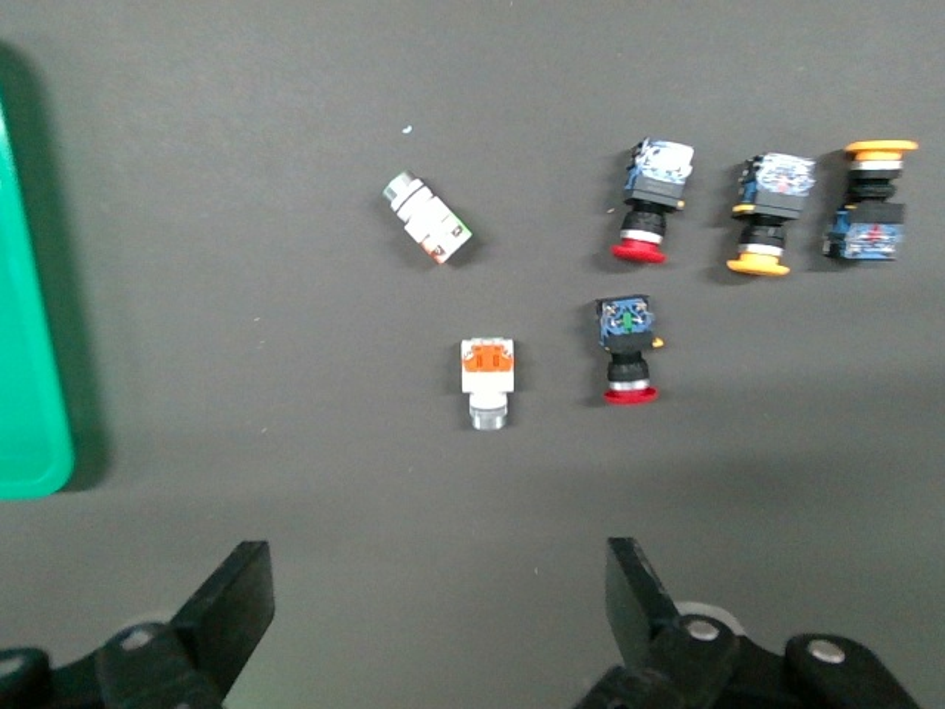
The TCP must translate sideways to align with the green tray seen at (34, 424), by 33.5 cm left.
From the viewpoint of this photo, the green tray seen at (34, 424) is 44.2 cm away.
